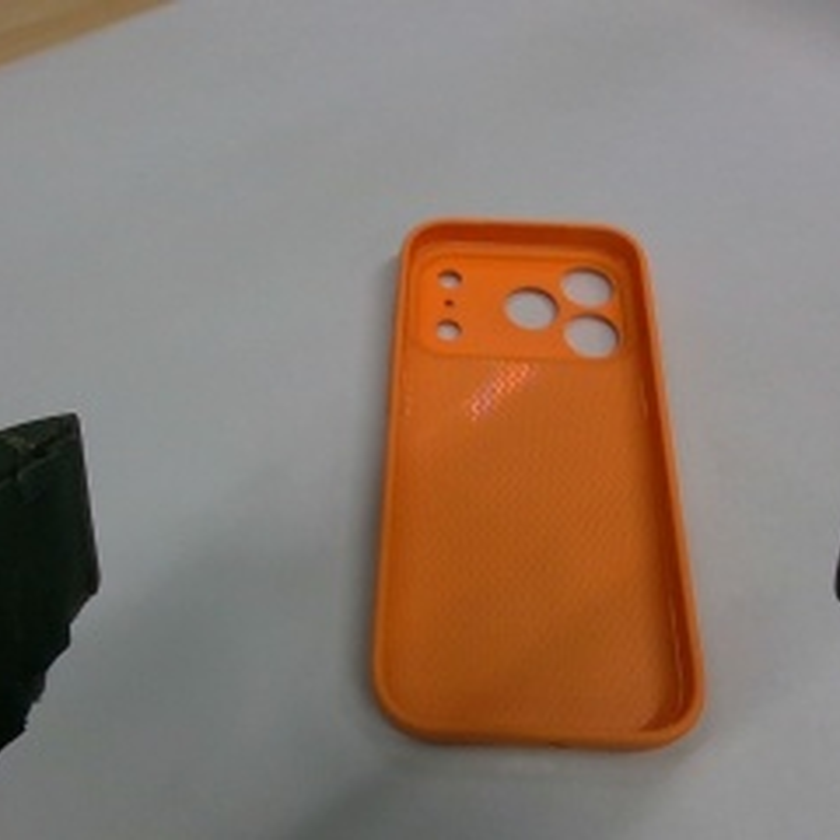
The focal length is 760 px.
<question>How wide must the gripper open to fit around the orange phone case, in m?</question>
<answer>Roughly 0.076 m</answer>
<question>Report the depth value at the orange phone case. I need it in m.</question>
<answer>Roughly 0.180 m</answer>
